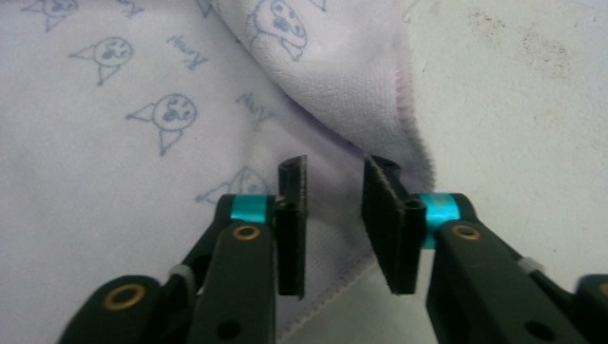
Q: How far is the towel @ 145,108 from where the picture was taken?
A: 12.2 centimetres
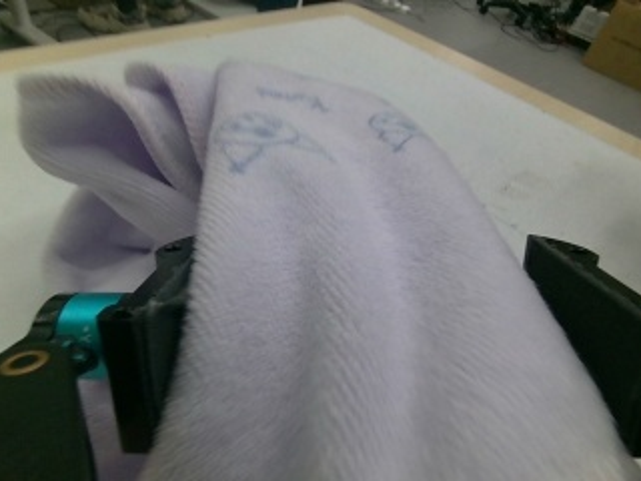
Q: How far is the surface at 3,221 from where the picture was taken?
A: 20.4 centimetres
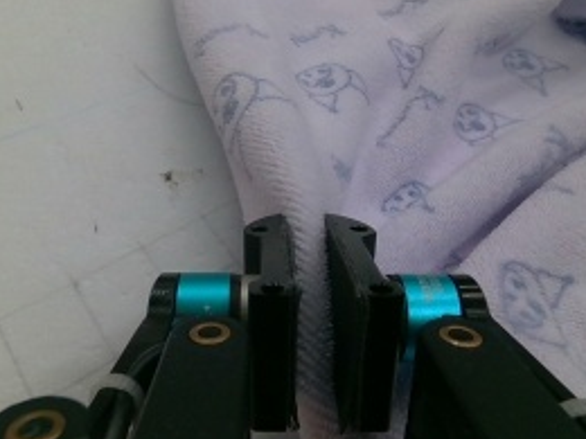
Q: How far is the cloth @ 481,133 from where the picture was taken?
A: 18.3 centimetres
